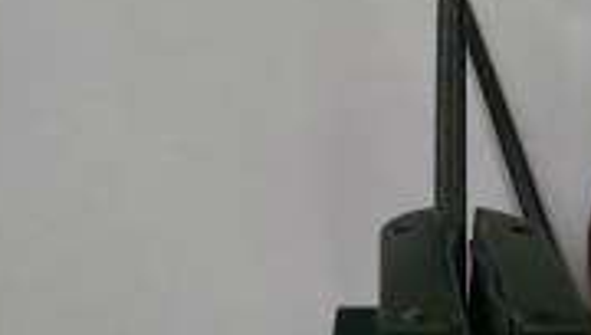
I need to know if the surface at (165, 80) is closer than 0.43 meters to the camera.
yes
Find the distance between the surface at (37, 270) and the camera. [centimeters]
about 18.6 centimeters
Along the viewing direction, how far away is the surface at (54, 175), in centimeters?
about 20.2 centimeters
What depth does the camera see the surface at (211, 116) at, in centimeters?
about 19.9 centimeters
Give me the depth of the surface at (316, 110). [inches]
about 7.5 inches
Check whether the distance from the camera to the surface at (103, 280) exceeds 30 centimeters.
no
